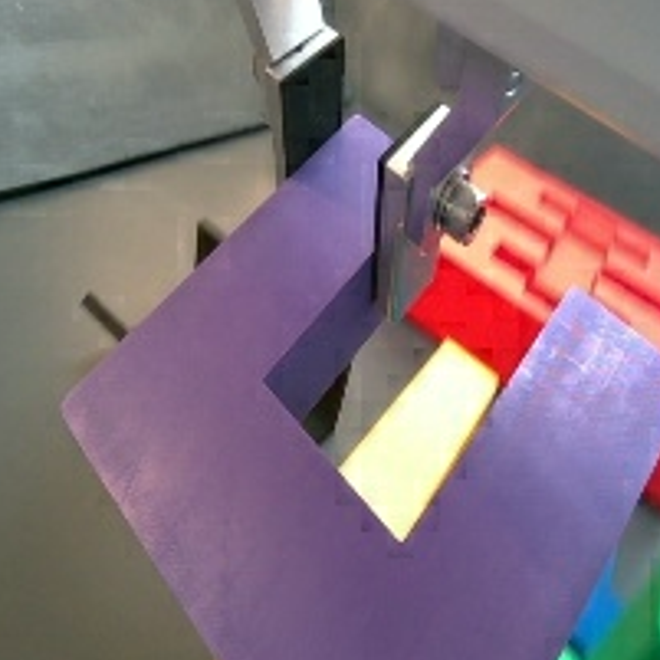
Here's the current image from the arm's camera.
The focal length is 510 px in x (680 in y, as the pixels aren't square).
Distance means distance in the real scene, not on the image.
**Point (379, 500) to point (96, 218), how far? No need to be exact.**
281 mm.

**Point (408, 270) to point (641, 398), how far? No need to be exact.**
81 mm.

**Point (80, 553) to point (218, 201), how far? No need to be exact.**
277 mm.

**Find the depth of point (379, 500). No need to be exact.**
231 mm.

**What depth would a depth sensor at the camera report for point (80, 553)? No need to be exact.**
220 mm.

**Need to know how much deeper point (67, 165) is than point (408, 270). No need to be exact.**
213 mm.

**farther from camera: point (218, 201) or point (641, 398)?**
Point (218, 201).

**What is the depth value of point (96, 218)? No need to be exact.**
387 mm.

